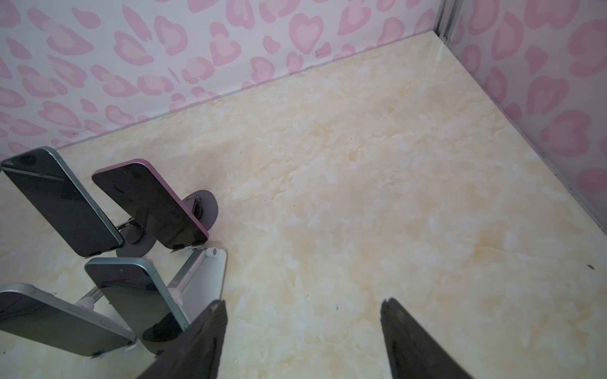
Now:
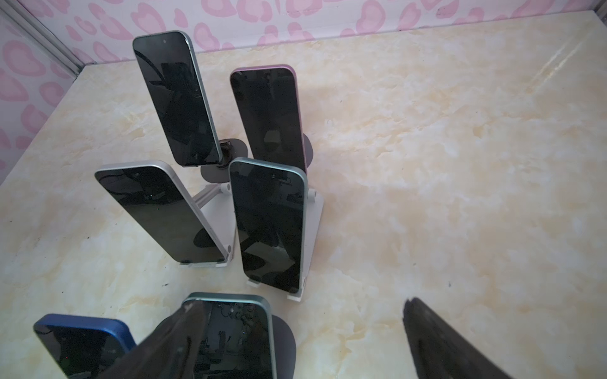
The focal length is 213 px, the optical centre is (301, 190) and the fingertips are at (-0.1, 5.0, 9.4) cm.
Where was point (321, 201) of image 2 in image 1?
[224, 255]
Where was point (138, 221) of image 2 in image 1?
[23, 336]
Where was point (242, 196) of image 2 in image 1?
[109, 290]
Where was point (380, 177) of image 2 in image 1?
[276, 218]
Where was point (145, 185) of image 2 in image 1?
[8, 305]
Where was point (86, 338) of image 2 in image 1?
out of view
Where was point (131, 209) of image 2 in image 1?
[8, 329]
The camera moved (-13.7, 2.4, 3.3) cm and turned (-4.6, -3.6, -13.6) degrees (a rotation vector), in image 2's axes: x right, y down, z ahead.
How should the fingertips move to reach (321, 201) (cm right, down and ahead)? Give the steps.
Match in image 1: (224, 255)
Lens distortion: small
With the camera's turn undone = (224, 255) rotated by (4.6, 3.6, 13.6) degrees = (229, 218)
Disparity in x = 229 - 321 = -92 px
Pixels from centre = 229 - 301 = -72 px
Depth = (focal length × move right - pixels from centre × move ahead) / disparity = (213 × (-13.7) - (-72) × 3.3) / (-92) = (-2918.1 - (-237.6)) / (-92) = -2680.5 / (-92) = 29.1 cm
Right of the camera = (x - centre x) × depth / focal length = (321 - 301) × 29.1 / 213 = 2.7 cm
Down from the camera = (y - centre y) × depth / focal length = (201 - 190) × 29.1 / 213 = 1.5 cm
From the fingertips = (right, down, depth) - fingertips = (2.7, 1.5, 29.1) - (-0.1, 5.0, 9.4) = (2.8, -3.5, 19.7) cm
Between the fingers? no
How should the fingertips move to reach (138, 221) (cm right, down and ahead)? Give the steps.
Match in image 1: (23, 336)
Lens distortion: small
With the camera's turn undone = (23, 336) rotated by (4.6, 3.6, 13.6) degrees = (44, 244)
Disparity in x = 44 - 138 = -94 px
Pixels from centre = 44 - 301 = -257 px
Depth = (focal length × move right - pixels from centre × move ahead) / disparity = (213 × (-13.7) - (-257) × 3.3) / (-94) = (-2918.1 - (-848.1)) / (-94) = -2070 / (-94) = 22.0 cm
Right of the camera ≈ -16.9 cm
Down from the camera ≈ 3.0 cm
From the fingertips = (right, down, depth) - fingertips = (-16.9, 3.0, 22.0) - (-0.1, 5.0, 9.4) = (-16.8, -2.0, 12.6) cm
Between the fingers? no
